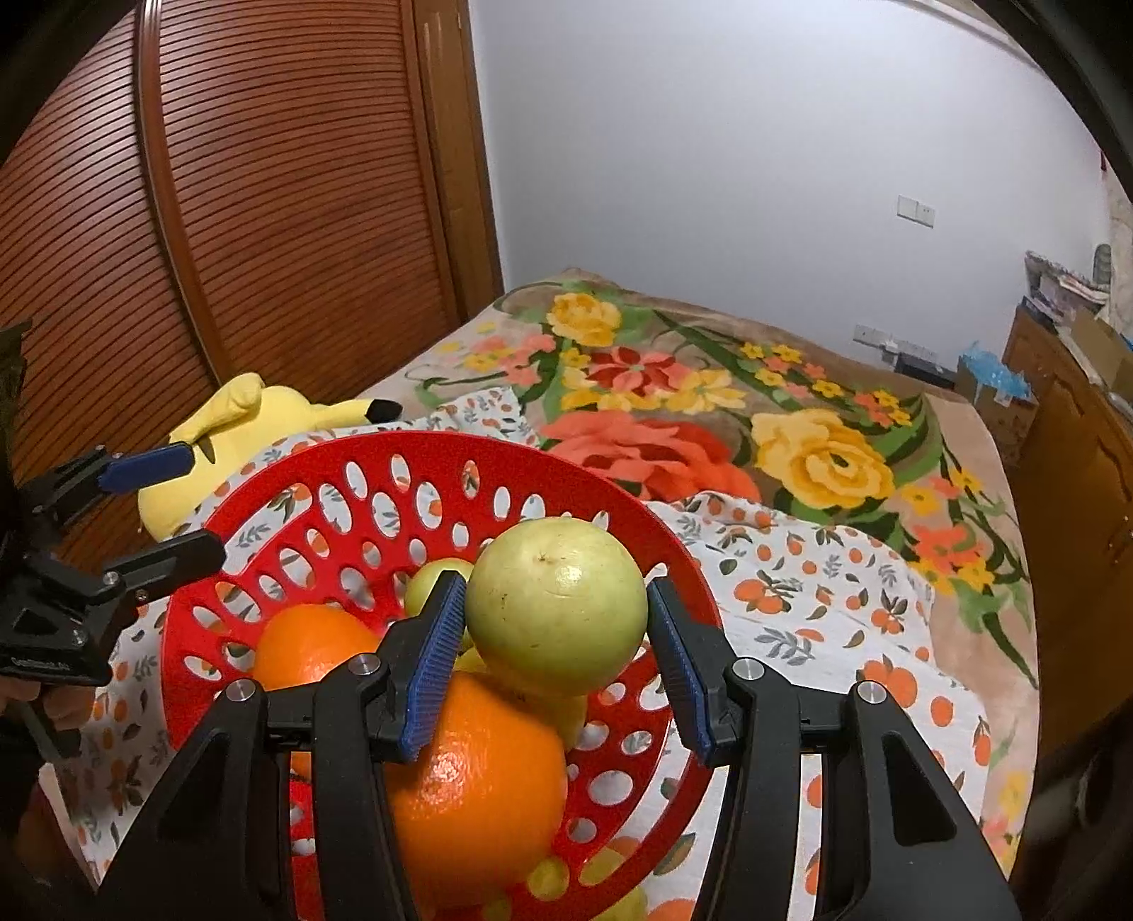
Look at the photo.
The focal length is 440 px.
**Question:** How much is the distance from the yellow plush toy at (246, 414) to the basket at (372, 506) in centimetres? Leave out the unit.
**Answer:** 56.3

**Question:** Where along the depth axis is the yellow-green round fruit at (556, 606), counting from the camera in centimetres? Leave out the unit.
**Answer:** 10.1

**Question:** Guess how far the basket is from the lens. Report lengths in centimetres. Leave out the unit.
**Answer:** 23.8

